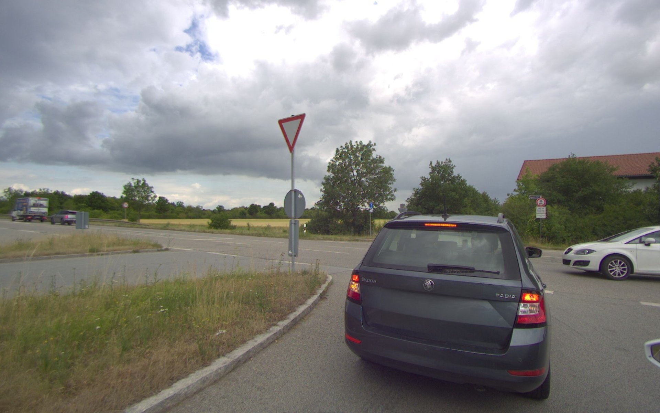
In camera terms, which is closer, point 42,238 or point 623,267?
point 623,267

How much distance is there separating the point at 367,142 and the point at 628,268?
81.5 feet

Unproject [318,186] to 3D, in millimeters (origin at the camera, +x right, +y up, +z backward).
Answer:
(-1245, 1967, -30394)

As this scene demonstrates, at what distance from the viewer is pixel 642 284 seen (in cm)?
760

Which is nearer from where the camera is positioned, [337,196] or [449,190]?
[337,196]

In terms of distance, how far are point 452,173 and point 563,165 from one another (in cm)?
1519

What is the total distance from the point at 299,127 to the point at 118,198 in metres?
52.0

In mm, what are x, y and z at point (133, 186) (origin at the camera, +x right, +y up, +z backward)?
(-28056, 3012, -47617)

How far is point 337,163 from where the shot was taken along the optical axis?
31081 mm

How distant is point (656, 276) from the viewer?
29.1ft

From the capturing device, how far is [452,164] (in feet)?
145

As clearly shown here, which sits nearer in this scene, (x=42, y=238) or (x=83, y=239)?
(x=42, y=238)

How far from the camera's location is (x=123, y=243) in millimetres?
12088

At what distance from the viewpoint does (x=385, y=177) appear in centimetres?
3170

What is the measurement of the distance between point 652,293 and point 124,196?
2126 inches

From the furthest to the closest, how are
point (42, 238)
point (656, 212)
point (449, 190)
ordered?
point (449, 190)
point (656, 212)
point (42, 238)

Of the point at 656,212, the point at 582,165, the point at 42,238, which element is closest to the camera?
the point at 42,238

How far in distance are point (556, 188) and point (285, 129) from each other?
30.2 metres

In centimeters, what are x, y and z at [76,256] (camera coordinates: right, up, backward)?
(-750, -135, -993)

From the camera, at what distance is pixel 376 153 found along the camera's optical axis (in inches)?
1231

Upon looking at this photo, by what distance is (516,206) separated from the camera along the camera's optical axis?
96.6 feet

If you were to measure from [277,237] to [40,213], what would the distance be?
4246 cm

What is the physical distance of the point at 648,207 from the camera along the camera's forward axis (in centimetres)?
2131
